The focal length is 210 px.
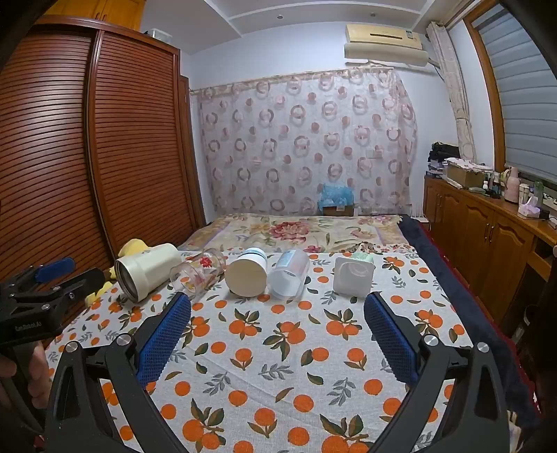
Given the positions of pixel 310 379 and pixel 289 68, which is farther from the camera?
pixel 289 68

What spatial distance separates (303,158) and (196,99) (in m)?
1.466

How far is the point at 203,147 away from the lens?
7.345ft

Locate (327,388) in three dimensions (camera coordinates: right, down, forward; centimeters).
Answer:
(5.4, 16.4, 18.2)

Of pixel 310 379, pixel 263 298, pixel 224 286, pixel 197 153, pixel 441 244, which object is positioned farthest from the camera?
pixel 197 153

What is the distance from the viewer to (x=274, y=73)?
5.861ft

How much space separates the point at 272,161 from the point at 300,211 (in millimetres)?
611

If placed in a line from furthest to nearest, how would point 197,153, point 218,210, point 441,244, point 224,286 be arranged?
point 218,210
point 197,153
point 441,244
point 224,286

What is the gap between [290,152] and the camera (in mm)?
2090

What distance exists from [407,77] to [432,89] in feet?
1.028

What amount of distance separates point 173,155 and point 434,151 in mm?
2300

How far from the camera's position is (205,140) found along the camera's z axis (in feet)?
7.228

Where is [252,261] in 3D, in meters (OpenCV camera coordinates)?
(-0.039, 0.041, 0.334)

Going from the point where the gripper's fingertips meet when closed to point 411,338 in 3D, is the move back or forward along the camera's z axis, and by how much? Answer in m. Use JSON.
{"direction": "back", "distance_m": 0.063}

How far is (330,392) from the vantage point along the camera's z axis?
0.580ft

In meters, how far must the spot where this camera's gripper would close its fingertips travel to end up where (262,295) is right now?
0.236

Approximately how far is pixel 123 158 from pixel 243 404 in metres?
1.144

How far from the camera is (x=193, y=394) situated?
180 mm

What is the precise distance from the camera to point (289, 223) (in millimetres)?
1482

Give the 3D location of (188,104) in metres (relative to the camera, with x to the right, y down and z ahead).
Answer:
(-0.929, -1.366, 1.792)

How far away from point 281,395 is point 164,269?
1.051 feet

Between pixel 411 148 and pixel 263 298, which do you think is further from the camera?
pixel 411 148

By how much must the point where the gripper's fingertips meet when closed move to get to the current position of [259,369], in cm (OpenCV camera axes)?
(-2.2, 12.2, 8.7)

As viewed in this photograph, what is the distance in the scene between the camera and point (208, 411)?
0.160m

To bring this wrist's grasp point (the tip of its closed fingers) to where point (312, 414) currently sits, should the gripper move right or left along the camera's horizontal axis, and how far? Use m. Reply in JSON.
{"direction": "right", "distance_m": 0.034}

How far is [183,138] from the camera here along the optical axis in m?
1.320
